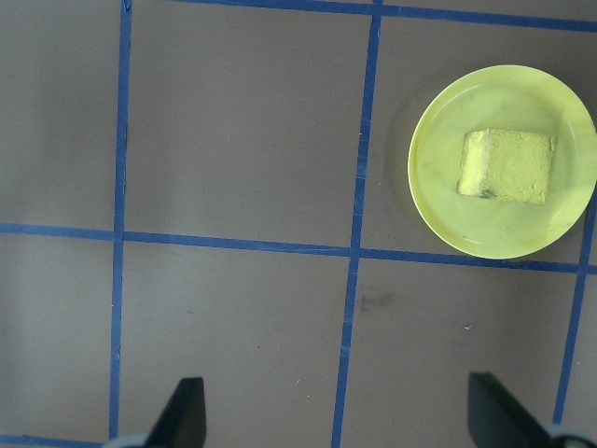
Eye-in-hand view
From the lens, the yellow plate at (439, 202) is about 433 millimetres away.
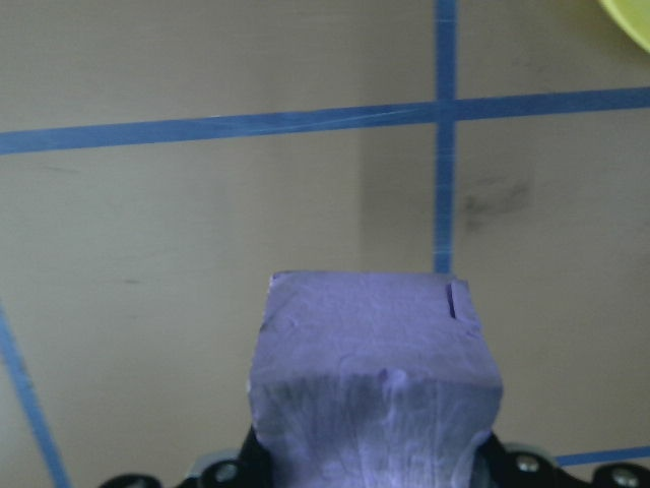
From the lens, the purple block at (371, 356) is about 111 millimetres away.
